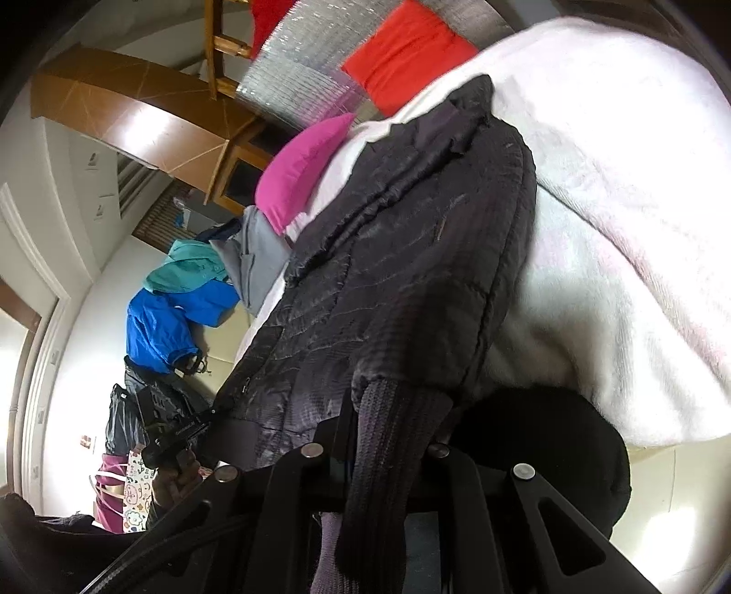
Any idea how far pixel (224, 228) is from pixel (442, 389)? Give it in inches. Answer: 50.2 in
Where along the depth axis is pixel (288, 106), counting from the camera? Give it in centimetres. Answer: 92.4 cm
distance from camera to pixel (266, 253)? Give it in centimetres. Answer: 89.0 cm
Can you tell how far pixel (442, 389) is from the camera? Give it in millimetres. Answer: 91 mm
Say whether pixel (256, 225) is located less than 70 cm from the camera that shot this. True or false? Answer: false
